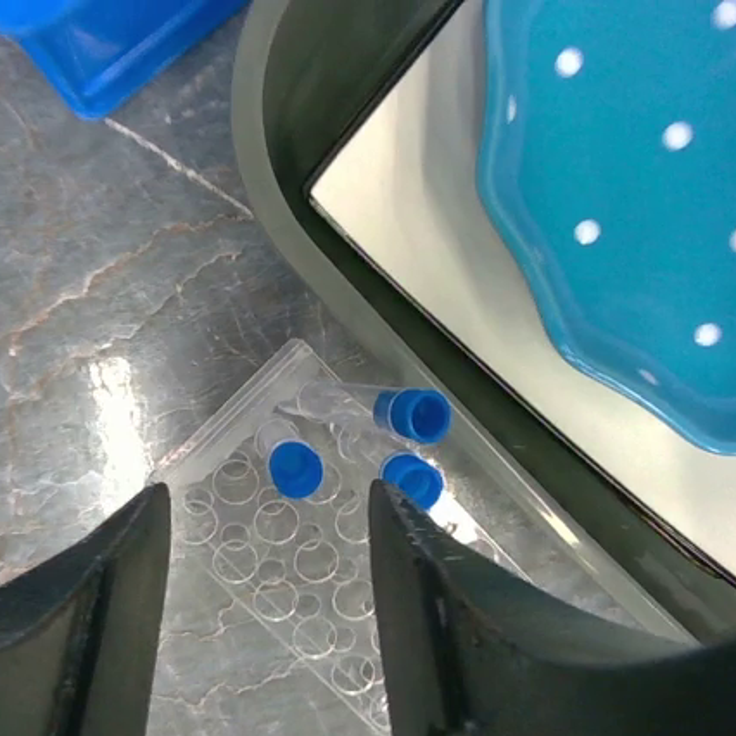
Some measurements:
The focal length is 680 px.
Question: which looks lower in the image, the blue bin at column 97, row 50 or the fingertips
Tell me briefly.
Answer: In the image, the fingertips appear lower than the blue bin at column 97, row 50.

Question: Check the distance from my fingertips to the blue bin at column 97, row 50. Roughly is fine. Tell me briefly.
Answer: approx 138 mm

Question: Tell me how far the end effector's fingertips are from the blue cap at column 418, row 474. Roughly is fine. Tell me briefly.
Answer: Around 40 mm, I'd say.

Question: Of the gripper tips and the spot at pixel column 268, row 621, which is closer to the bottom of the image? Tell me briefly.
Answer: The spot at pixel column 268, row 621 is closer to the bottom edge than the gripper tips.

